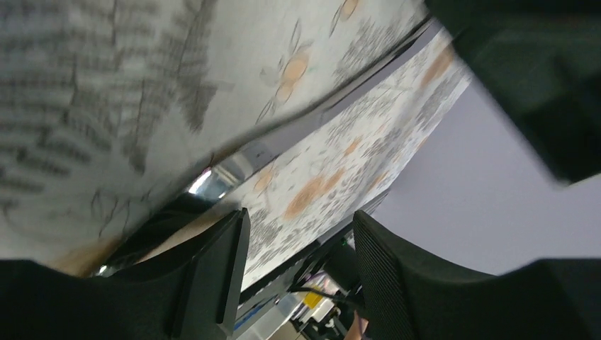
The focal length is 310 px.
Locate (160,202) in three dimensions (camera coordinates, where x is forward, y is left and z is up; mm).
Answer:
(98, 46, -10)

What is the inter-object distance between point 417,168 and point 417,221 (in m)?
0.131

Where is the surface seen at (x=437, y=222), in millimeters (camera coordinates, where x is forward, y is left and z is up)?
(724, -324, -117)

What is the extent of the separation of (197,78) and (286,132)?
0.059 m

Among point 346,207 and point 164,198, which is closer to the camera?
point 164,198

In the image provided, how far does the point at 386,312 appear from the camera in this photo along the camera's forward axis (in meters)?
0.085

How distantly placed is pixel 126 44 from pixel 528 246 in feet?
2.597

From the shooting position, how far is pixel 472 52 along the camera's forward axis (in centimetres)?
11.2

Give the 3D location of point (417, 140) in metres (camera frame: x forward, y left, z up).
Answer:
(0.517, -0.196, 0.055)

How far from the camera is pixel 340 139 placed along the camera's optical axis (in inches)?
7.79

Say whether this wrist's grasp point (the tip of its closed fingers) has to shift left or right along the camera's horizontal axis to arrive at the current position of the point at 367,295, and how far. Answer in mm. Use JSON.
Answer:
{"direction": "right", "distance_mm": 26}

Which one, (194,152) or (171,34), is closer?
(171,34)

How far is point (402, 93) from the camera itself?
0.243m

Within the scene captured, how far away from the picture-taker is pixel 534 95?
11.8 cm

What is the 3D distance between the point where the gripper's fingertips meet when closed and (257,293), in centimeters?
20.6

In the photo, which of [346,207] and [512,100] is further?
[346,207]

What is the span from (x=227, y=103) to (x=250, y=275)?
0.188 m

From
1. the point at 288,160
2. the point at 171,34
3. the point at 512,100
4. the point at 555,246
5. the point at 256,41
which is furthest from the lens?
the point at 555,246

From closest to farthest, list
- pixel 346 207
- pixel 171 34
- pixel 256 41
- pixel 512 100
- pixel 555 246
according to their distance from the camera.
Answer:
pixel 171 34 → pixel 256 41 → pixel 512 100 → pixel 346 207 → pixel 555 246

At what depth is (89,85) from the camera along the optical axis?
0.058 metres

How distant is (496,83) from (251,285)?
9.74 inches

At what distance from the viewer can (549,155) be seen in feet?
0.412

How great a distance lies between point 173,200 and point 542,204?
28.91 inches

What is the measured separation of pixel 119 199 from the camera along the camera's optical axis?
83 mm

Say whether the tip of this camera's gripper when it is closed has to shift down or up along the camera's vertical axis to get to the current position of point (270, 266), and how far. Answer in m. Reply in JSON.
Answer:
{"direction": "down", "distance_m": 0.068}

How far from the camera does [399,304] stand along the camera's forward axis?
7.4 cm

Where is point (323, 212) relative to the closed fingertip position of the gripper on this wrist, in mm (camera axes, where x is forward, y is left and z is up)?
(162, -24, -22)
